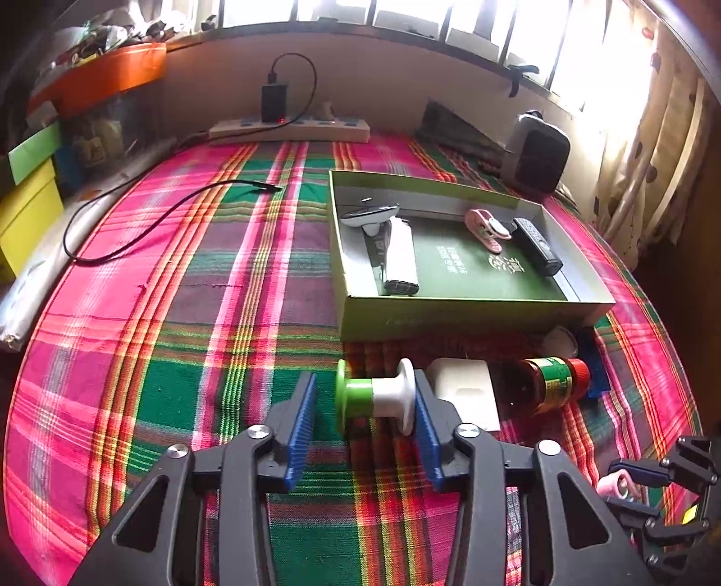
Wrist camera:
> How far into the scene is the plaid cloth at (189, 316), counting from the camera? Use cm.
Approximately 15 cm
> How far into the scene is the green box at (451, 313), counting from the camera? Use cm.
Approximately 14 cm
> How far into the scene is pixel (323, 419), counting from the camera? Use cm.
Approximately 12 cm
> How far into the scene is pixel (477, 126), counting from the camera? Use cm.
Approximately 46 cm
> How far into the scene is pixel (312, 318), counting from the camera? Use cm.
Approximately 16 cm
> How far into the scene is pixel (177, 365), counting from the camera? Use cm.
Approximately 13 cm
